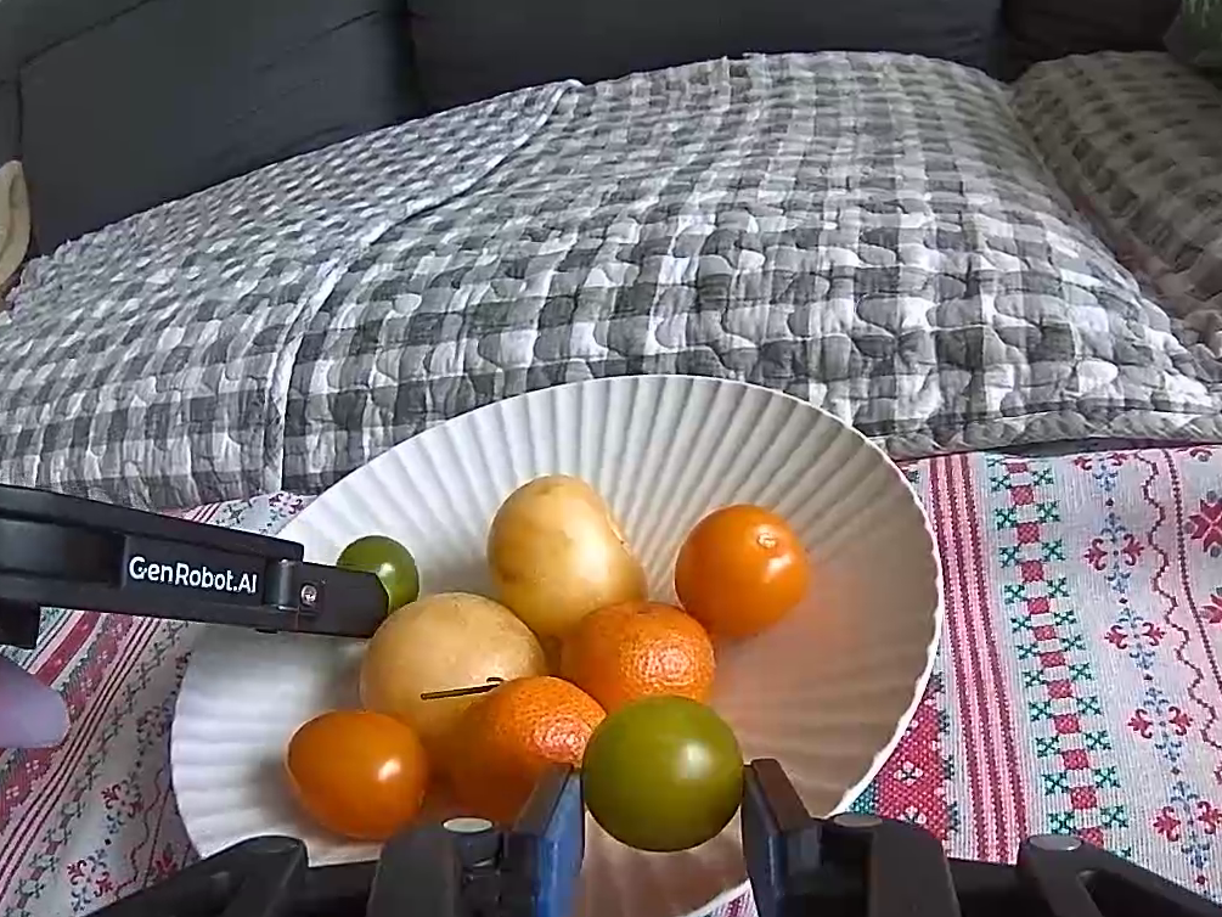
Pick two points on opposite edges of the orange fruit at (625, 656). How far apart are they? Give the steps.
Actual size ≈ 3.6 cm
Edges: (560, 664), (711, 646)
Size in the image = √((711 − 560)² + (664 − 646)²) = 152 px
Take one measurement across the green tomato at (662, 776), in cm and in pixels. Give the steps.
Actual size ≈ 2.4 cm
Edges: (662, 697), (662, 850)
Size in the image = 850 − 697 = 153 px
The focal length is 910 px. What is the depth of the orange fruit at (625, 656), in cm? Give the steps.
Depth = focal length × actual size / size in the image = 910 × 3.6 / 152 = 21.6 cm
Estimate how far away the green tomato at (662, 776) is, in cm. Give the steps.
Depth = focal length × actual size / size in the image = 910 × 2.4 / 153 = 14.3 cm
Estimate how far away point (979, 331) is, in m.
0.277
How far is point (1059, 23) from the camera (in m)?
0.576
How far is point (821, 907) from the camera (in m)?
0.096
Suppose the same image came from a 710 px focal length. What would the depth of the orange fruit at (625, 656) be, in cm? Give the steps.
Depth = focal length × actual size / size in the image = 710 × 3.6 / 152 = 16.8 cm
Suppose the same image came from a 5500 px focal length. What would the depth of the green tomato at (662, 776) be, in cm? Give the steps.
Depth = focal length × actual size / size in the image = 5500 × 2.4 / 153 = 86.3 cm
